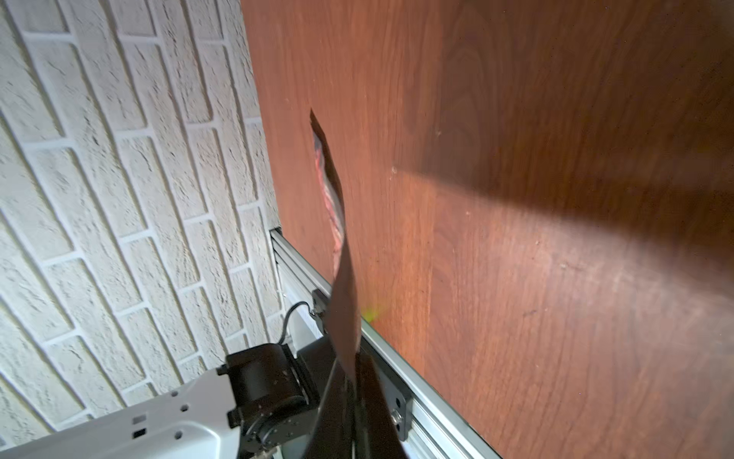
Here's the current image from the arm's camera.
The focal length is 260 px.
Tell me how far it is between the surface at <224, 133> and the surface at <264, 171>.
9.4 centimetres

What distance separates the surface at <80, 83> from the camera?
35.2 centimetres

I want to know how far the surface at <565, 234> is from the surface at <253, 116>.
51.2 centimetres

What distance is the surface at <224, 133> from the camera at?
47.2 centimetres

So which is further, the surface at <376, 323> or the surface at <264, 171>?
the surface at <264, 171>

